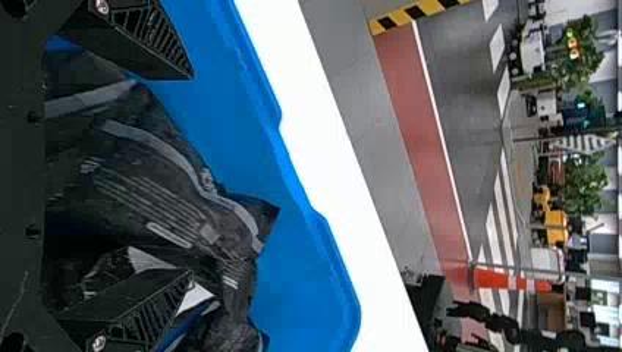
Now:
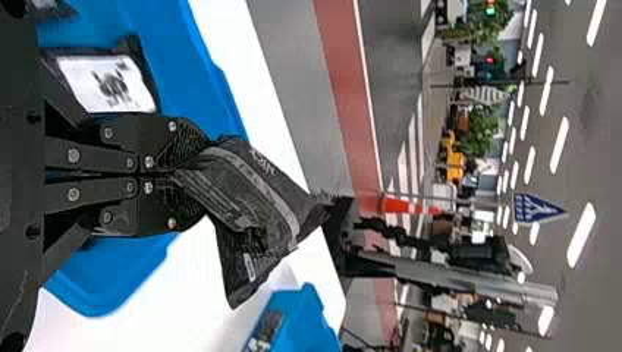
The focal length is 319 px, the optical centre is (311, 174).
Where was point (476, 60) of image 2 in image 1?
[562, 107]
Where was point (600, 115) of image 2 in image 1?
out of view
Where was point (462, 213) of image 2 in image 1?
[575, 283]
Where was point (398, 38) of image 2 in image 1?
[471, 96]
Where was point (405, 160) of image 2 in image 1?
[494, 223]
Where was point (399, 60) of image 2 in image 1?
[475, 117]
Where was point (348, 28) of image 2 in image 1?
[419, 94]
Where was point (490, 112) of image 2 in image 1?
[592, 161]
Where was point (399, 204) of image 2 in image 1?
[494, 277]
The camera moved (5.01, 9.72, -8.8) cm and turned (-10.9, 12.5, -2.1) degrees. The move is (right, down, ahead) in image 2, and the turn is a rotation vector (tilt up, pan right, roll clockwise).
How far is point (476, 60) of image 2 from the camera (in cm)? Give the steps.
Match in image 1: (562, 107)
Lens distortion: small
Corrected for the turn = (562, 107) rotated by (10.9, -12.5, 2.1) degrees = (477, 61)
Disparity in x = 477 - 476 = 1 px, too small to triangulate
Estimated depth ≈ 959.5 cm
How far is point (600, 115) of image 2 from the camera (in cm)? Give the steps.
Match in image 1: out of view, so can't triangulate
Estimated depth ≈ 449.6 cm
